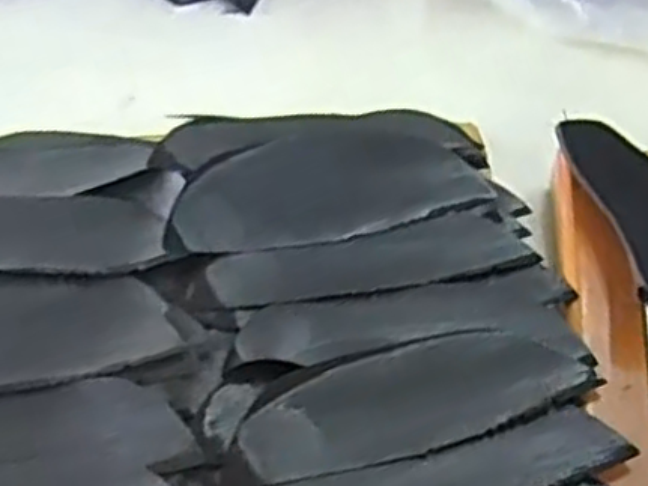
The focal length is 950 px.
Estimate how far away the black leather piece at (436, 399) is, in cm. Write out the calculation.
Edges: (232, 453), (569, 357)
Physical span ≈ 13.1 cm
Span in the image = sqrt((569 - 232)^2 + (453 - 357)^2) = 350 px
Depth = focal length * physical span / span in the image = 950 * 13.1 / 350 = 35.6 cm
